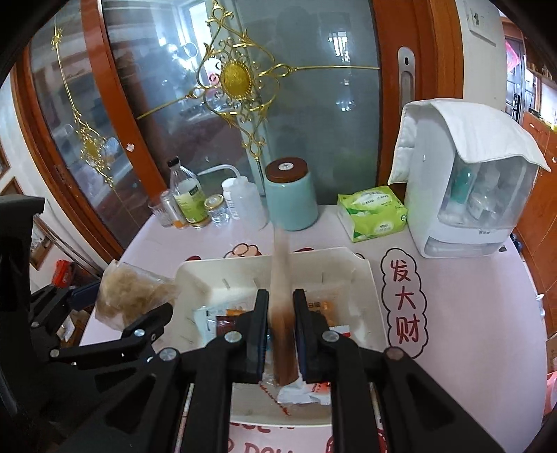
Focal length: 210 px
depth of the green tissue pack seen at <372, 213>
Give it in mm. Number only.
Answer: 388
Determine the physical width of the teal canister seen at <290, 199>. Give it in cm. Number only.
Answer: 10
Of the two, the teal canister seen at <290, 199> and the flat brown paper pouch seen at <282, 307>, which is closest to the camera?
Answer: flat brown paper pouch
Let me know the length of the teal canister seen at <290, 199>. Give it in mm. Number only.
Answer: 163
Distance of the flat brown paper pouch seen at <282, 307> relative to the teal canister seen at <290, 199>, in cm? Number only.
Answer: 34
